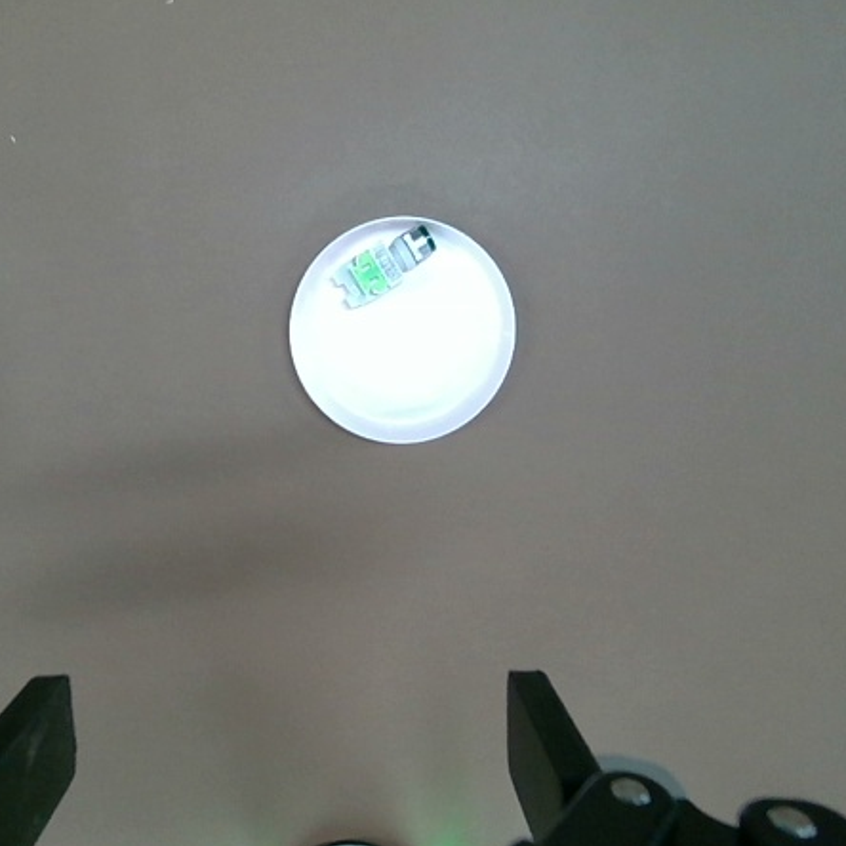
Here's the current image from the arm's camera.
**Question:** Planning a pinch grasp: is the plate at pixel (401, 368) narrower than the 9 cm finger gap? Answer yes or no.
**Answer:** No.

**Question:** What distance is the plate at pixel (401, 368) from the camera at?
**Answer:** 62.1 cm.

